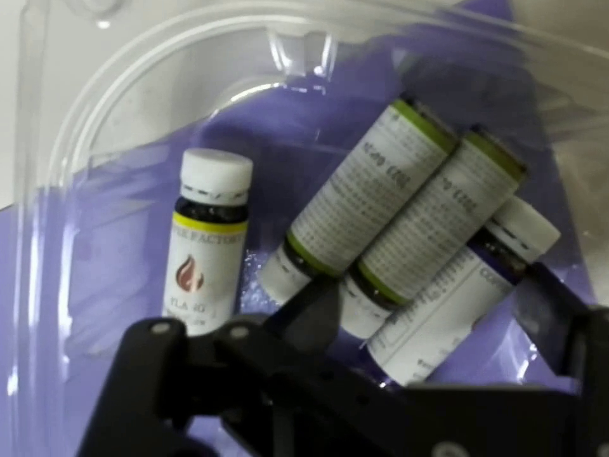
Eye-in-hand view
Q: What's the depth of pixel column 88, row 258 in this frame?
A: Approximately 179mm.
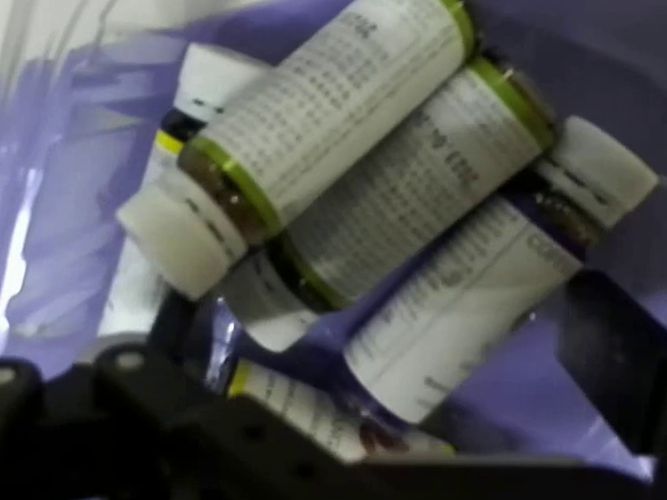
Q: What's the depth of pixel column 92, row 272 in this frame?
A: Approximately 181mm.
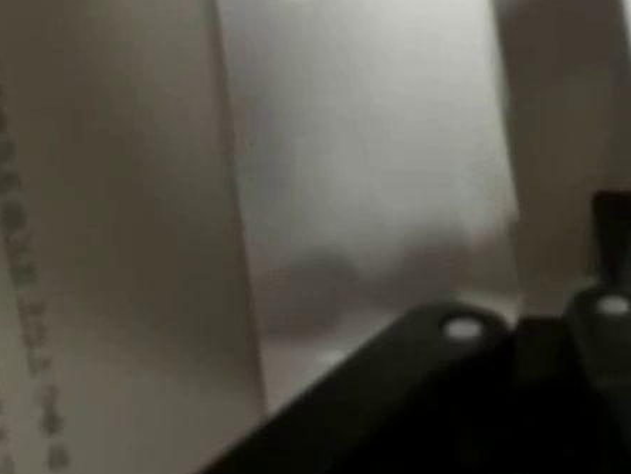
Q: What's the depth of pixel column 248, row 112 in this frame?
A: Approximately 152mm.
